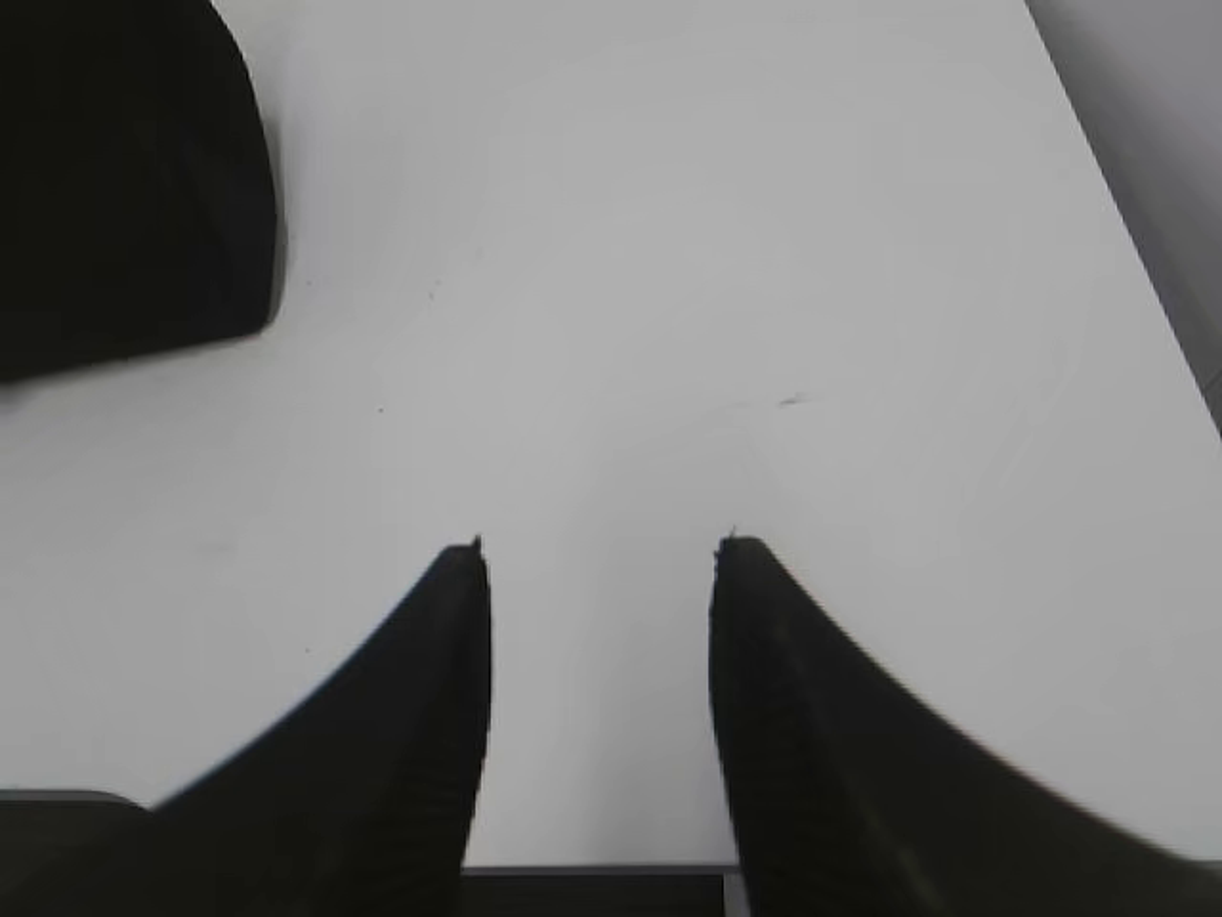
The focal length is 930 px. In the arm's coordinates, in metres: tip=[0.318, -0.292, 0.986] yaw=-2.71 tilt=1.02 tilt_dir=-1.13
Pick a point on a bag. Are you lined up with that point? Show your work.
Bag: pixel (115, 182)
Where the gripper would land if lowered straight down: (605, 881)
Offset right in the image ≈ -0.176 m
Offset up in the image ≈ 0.224 m
Image right, in the arm's axes = (cos(yaw), sin(yaw)) = (cos(-2.71), sin(-2.71)) = (-0.908, -0.418)
Image up, in the arm's axes = (-sin(yaw), cos(yaw)) = (0.418, -0.908)
Move = offset right × image right + offset up × image up = -0.176 × (-0.908, -0.418) + 0.224 × (0.418, -0.908) = (0.253, -0.130) m
New position = tip + move = (0.318, -0.292) + (0.253, -0.130) = (0.571, -0.422) m
Length of the move = √(0.253² + (-0.130)²) = 0.284 m
Lined up (within 0.02 m)? 0.284 ≥ 0.02, so no
